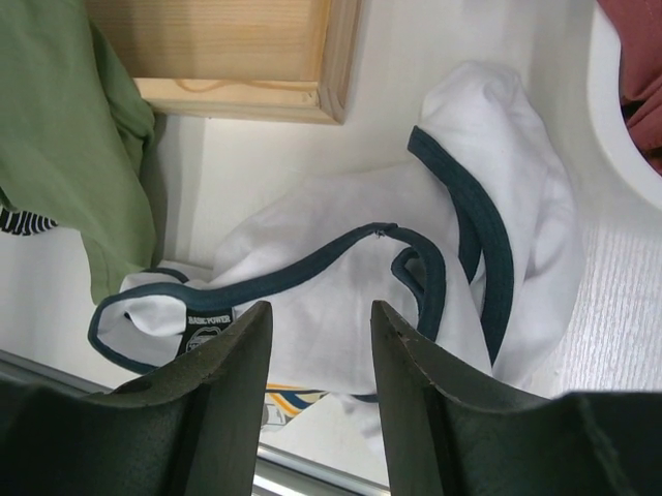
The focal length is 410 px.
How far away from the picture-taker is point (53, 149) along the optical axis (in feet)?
1.104

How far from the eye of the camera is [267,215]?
0.916 feet

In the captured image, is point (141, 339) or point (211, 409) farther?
point (141, 339)

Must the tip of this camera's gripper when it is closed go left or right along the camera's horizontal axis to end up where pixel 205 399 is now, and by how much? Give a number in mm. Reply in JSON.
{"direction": "left", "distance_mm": 17}

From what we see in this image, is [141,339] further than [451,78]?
Yes

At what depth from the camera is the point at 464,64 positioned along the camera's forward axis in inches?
9.94

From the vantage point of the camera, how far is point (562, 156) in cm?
25.9

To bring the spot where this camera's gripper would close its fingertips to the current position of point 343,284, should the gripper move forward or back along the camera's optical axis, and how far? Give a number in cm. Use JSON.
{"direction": "forward", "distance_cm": 10.0}

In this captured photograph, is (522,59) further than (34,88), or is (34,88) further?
(34,88)

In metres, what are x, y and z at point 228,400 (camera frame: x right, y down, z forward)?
(-0.020, 0.029, 0.079)

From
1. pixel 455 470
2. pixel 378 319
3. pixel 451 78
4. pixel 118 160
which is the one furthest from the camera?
pixel 118 160

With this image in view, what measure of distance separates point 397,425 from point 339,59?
265 mm

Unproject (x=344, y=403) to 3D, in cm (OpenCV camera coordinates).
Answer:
(1.0, 11.1, 29.4)

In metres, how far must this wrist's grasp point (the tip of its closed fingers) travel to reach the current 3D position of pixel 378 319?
0.028

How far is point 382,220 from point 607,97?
0.444ft

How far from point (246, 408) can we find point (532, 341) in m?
0.204

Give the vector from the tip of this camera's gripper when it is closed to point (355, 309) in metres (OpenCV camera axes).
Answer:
(0.019, 0.016, 0.102)

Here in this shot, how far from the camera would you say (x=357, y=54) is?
0.311m

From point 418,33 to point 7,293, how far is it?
0.544 meters

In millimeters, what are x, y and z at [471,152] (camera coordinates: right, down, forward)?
(83, -59, 239)

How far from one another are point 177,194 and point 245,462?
12.97 inches

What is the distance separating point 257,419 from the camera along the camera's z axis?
112mm

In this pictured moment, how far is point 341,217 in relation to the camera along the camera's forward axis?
0.872ft

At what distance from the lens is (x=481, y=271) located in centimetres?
25.5

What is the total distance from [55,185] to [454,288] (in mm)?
348

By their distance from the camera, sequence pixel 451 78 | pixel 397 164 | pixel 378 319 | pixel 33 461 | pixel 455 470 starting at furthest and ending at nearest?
pixel 397 164, pixel 451 78, pixel 378 319, pixel 455 470, pixel 33 461

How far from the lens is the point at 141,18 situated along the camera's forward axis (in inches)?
15.34
